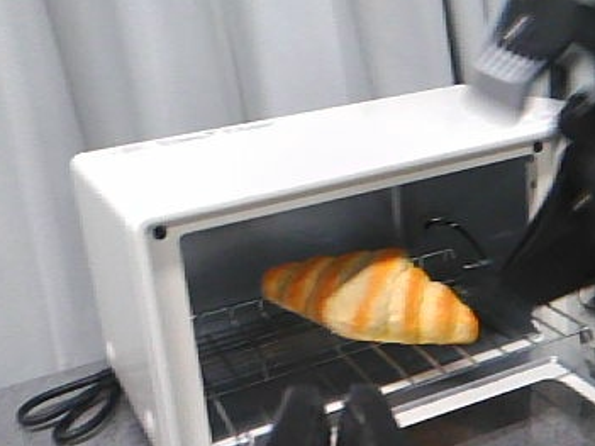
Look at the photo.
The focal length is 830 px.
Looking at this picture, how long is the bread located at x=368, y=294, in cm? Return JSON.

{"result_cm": 13.8}

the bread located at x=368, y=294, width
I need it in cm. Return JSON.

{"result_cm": 6.0}

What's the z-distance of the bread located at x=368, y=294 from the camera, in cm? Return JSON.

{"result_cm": 54.3}

